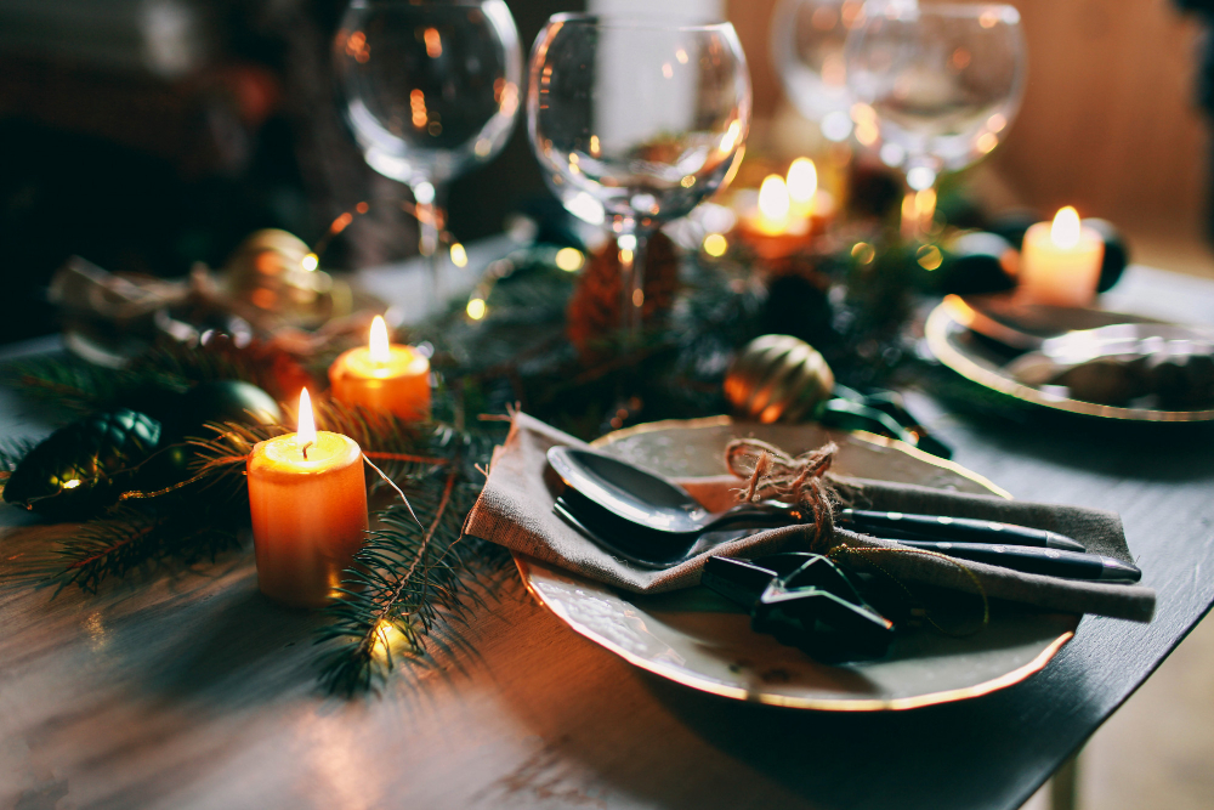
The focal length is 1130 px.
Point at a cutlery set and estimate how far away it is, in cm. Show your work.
Position in the image: (698, 530)
Edge pixels: (557, 500), (1140, 573)
Size in the image = √((1140 - 557)² + (573 - 500)²) = 588 px
Real size ≈ 23.3 cm
Distance = focal length × real size / size in the image = 1130 × 23.3 / 588 = 44.8 cm
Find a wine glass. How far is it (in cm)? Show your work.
Position in the image: (636, 125)
Edge pixels: (627, 344), (639, 18)
Size in the image = √((639 - 627)² + (344 - 18)²) = 326 px
Real size ≈ 15.9 cm
Distance = focal length × real size / size in the image = 1130 × 15.9 / 326 = 55.1 cm
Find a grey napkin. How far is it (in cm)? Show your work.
Position in the image: (566, 549)
Edge pixels: (478, 500), (1153, 593)
Size in the image = √((1153 - 478)² + (593 - 500)²) = 681 px
Real size ≈ 25.8 cm
Distance = focal length × real size / size in the image = 1130 × 25.8 / 681 = 42.8 cm
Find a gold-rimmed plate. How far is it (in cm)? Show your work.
Position in the image: (759, 660)
Edge pixels: (516, 558), (1055, 650)
Size in the image = √((1055 - 516)² + (650 - 558)²) = 547 px
Real size ≈ 19.0 cm
Distance = focal length × real size / size in the image = 1130 × 19.0 / 547 = 39.3 cm
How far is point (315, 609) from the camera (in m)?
0.442
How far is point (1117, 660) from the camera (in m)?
0.422
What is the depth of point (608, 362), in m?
0.628
